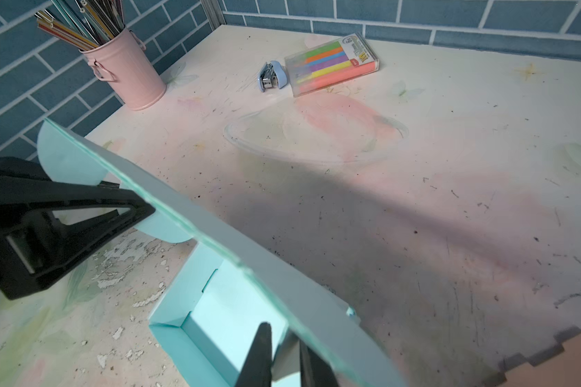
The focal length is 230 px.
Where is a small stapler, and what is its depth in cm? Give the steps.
Pixel: (271, 75)
Endpoints: (257, 78), (285, 73)
Size in the image = √((285 − 257)² + (78 − 73)²) = 28 px
Actual size ≈ 4.9 cm
Depth = focal length × actual size ÷ size in the image = 230 × 4.9 ÷ 28 = 40.2 cm
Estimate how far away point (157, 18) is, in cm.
57.3
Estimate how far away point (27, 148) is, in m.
0.482
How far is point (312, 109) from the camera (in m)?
0.369
